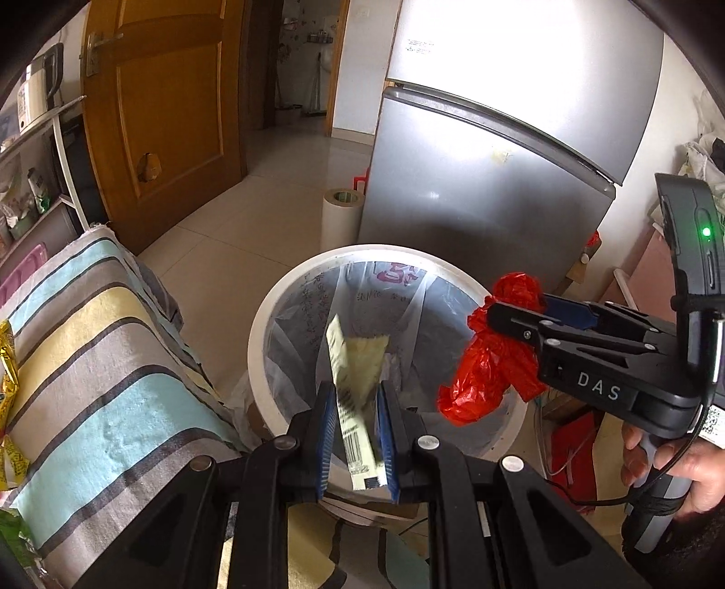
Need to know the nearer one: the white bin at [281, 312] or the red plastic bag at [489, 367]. red plastic bag
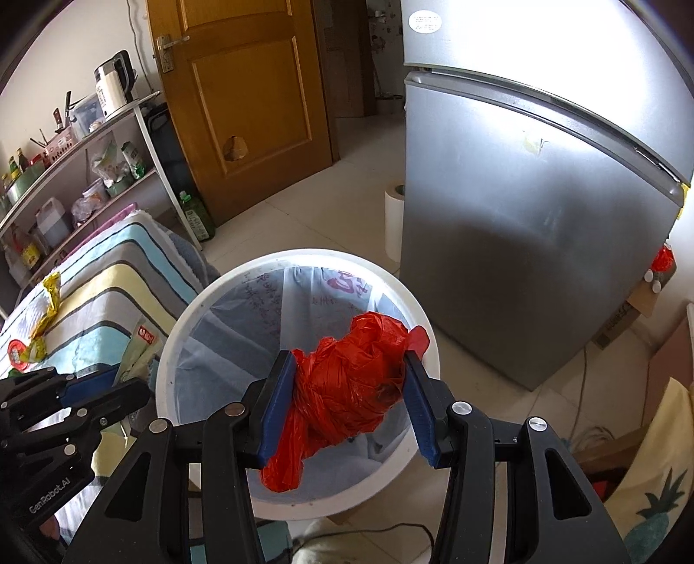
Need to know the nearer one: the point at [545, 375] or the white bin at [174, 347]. white bin at [174, 347]
